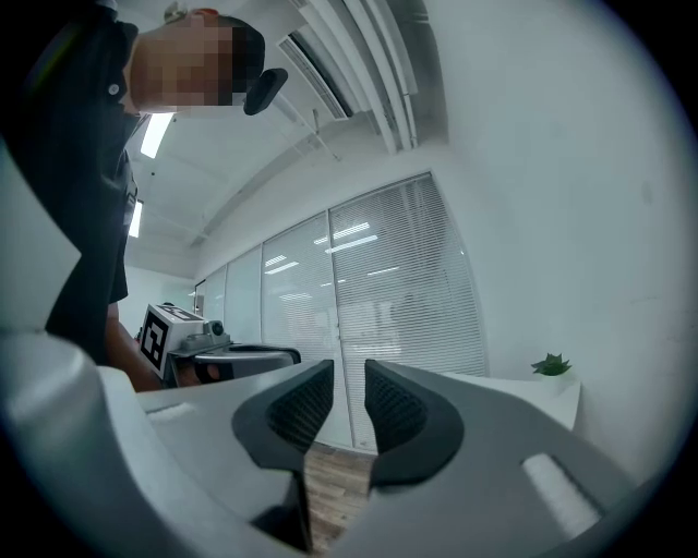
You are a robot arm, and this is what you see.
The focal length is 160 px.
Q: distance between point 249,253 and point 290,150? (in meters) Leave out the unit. 1.75
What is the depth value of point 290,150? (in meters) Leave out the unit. 2.13
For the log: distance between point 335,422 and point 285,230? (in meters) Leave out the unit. 2.26
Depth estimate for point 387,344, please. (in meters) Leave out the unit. 1.24
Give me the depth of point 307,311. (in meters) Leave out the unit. 1.65
